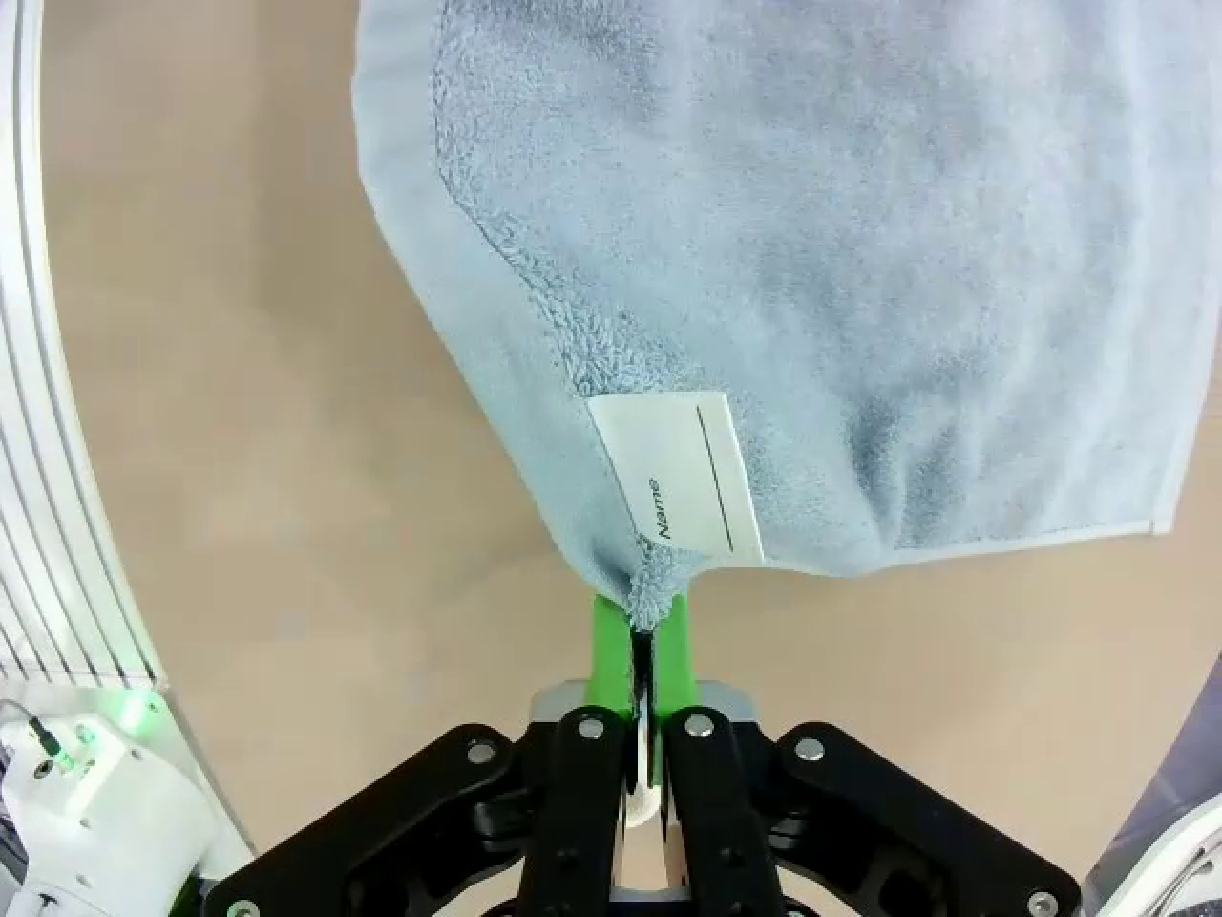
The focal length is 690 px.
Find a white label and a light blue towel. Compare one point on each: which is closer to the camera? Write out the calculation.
White label: pixel (715, 514), depth ≈ 14.3 cm
Light blue towel: pixel (909, 228), depth ≈ 19.1 cm
Comparison: 14.3 < 19.1
Closer: white label
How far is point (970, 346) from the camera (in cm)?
20.6
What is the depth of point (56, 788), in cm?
35.6
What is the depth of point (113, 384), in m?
0.193
